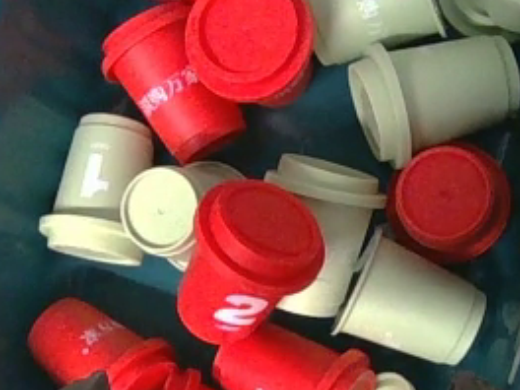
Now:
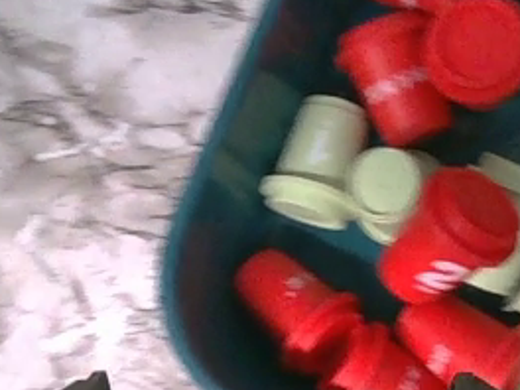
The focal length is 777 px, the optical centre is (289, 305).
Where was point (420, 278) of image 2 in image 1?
[218, 316]
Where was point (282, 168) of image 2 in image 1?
[59, 204]
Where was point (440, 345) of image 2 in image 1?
[260, 388]
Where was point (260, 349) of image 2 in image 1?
out of view
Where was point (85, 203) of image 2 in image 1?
out of view
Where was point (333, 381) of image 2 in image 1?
out of view
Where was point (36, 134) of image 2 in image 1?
out of view
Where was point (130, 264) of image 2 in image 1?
out of view
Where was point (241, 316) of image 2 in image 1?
[41, 381]
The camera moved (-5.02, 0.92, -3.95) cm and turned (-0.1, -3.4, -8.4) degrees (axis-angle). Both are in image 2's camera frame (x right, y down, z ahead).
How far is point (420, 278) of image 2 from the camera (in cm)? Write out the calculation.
Same point in image 1: (218, 316)
Lens distortion: small
Without the rotation = (218, 316) rotated by (0.1, 3.4, 8.4) degrees = (263, 308)
Parallax in x = 263 - 420 = -157 px
Pixels from centre = 263 - 289 = -26 px
Depth = (focal length · move right - pixels from centre · move ahead) / parallax = (777 · (-5.02) - (-26) · (-3.95)) / (-157) = (-3900.54 - 102.7) / (-157) = -4003.24 / (-157) = 25.5 cm
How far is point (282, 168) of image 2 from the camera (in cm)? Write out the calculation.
Same point in image 1: (59, 204)
Lens distortion: small
Without the rotation = (59, 204) rotated by (0.1, 3.4, 8.4) degrees = (125, 175)
Parallax in x = 125 - 282 = -157 px
Pixels from centre = 125 - 289 = -164 px
Depth = (focal length · move right - pixels from centre · move ahead) / parallax = (777 · (-5.02) - (-164) · (-3.95)) / (-157) = (-3900.54 - 647.8) / (-157) = -4548.34 / (-157) = 29.0 cm
